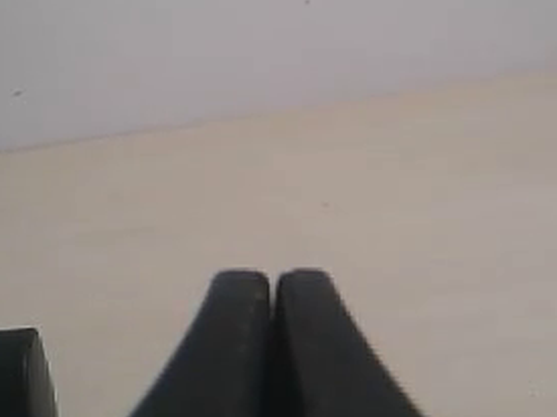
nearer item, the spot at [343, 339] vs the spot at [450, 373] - the spot at [343, 339]
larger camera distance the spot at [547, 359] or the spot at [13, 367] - the spot at [547, 359]
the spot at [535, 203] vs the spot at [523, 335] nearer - the spot at [523, 335]
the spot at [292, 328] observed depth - 4.0 inches
